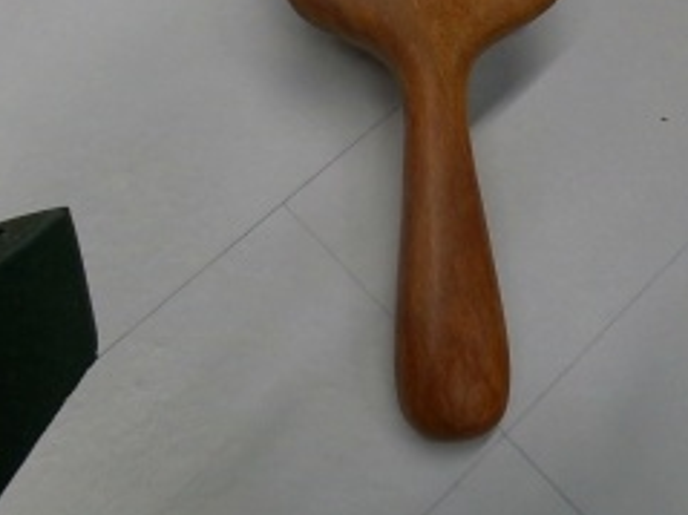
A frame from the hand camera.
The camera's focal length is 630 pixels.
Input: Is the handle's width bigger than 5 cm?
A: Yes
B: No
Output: B
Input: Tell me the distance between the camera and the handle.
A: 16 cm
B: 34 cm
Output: A
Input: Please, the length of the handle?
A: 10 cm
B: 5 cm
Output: A
